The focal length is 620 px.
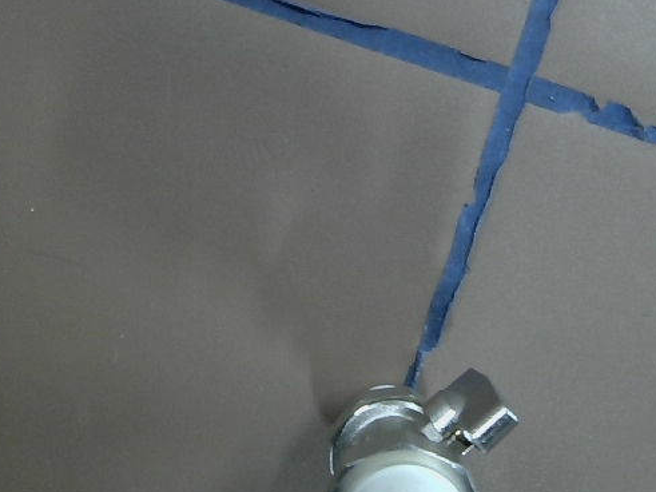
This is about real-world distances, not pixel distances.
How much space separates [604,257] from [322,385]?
117 mm

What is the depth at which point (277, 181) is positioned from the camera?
0.758 feet

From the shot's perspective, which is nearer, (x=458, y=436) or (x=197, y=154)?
(x=458, y=436)

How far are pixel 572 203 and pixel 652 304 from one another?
0.162 ft

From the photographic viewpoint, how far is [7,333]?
242 mm

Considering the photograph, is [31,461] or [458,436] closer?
[458,436]

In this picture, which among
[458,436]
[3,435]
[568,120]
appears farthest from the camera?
[3,435]

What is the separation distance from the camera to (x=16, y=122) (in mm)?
233

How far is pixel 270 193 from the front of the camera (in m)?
0.231

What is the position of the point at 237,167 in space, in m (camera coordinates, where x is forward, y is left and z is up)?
(0.231, 0.034, 0.029)

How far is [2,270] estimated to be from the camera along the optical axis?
0.239 metres

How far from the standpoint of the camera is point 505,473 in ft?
0.782

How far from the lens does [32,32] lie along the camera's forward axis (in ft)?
0.753

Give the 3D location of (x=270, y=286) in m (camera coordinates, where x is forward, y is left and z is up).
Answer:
(0.235, 0.021, -0.015)

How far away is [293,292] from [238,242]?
1.09 inches

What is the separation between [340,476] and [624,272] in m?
0.132

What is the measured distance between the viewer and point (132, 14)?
0.227 metres

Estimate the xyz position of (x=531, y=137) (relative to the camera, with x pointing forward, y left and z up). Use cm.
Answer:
(22.5, -7.5, 4.0)

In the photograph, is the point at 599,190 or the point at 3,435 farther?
the point at 3,435

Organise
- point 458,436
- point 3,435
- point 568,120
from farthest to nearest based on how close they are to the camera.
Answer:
point 3,435, point 568,120, point 458,436

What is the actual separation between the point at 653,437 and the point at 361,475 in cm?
13.4

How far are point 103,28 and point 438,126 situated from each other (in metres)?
0.127

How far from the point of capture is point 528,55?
8.73 inches
